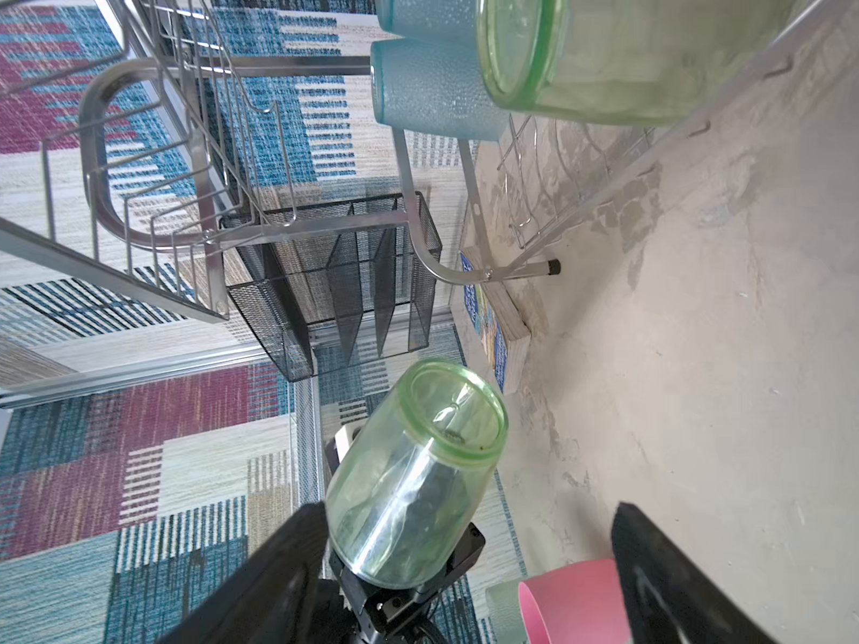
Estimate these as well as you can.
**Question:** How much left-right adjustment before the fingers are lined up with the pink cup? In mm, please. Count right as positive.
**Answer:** 100

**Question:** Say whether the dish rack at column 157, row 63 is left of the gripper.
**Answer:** yep

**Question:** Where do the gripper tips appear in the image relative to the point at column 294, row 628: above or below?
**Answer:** above

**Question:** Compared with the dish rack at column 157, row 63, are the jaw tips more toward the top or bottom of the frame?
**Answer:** bottom

